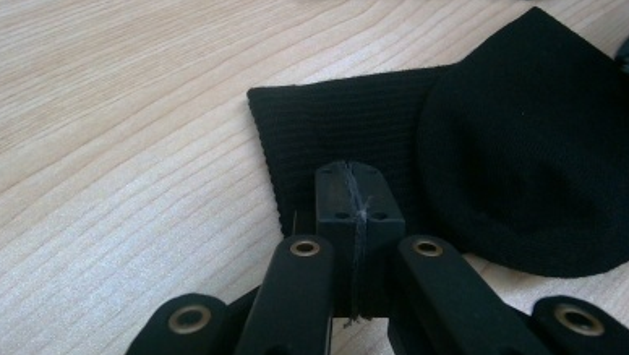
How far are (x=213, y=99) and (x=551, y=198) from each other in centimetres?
12.5

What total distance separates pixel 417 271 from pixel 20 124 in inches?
5.56

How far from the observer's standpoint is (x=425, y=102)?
0.441ft

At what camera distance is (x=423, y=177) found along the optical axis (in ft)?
0.375

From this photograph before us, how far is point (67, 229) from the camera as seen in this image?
0.353 ft

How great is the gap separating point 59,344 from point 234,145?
0.076 meters

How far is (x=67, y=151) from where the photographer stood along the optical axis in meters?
0.119

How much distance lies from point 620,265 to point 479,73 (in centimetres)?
8.3

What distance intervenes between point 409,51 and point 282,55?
0.179 ft

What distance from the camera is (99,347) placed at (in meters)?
0.094

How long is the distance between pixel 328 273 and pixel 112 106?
0.112 meters

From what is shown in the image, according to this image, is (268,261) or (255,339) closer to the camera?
(255,339)

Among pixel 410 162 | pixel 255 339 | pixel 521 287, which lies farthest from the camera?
pixel 410 162

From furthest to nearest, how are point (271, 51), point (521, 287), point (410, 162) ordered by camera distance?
point (271, 51) > point (410, 162) > point (521, 287)

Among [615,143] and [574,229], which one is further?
[615,143]

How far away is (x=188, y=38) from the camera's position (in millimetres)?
147

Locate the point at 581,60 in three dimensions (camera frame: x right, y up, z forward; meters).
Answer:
(0.113, 0.050, 0.149)

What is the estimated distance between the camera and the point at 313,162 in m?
0.107

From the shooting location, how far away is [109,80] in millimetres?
135

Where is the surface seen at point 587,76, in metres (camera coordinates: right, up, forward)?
(0.113, 0.042, 0.146)

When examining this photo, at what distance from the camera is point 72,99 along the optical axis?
0.129 metres

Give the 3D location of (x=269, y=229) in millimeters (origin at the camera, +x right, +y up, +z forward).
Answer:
(-14, -16, 111)
